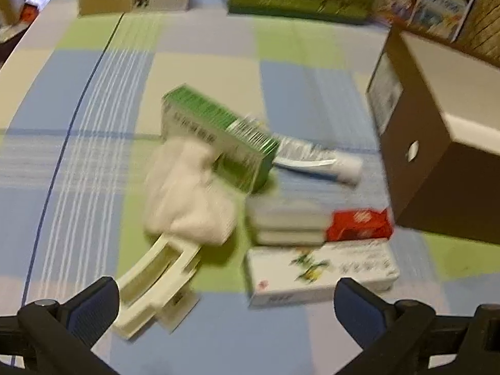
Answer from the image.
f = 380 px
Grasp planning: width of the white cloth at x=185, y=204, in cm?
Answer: 6.4 cm
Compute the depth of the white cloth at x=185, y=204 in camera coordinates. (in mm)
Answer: 281 mm
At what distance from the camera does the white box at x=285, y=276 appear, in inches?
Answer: 11.0 in
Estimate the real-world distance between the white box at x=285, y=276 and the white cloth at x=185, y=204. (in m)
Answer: 0.091 m
